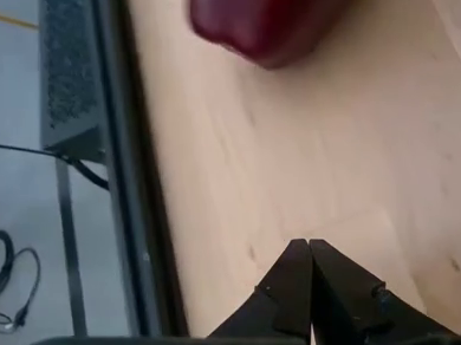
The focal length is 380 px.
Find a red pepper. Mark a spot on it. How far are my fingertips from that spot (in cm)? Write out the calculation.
Where the fingertips would meet: pixel (313, 260), depth ≈ 11.0 cm
Red pepper: pixel (266, 15), depth ≈ 15.1 cm
Ahead = object depth - fingertip depth = 15.1 - 11.0 = 4.1 cm
Right of the fingertips ≈ -1.5 cm
Down from the fingertips ≈ -8.9 cm
Distance = sqrt(ahead^2 + right^2 + down^2) = sqrt(4.1^2 + (-1.5)^2 + (-8.9)^2) = 9.9 cm
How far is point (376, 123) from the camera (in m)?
0.17
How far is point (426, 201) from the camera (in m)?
0.15
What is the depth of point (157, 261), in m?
0.19
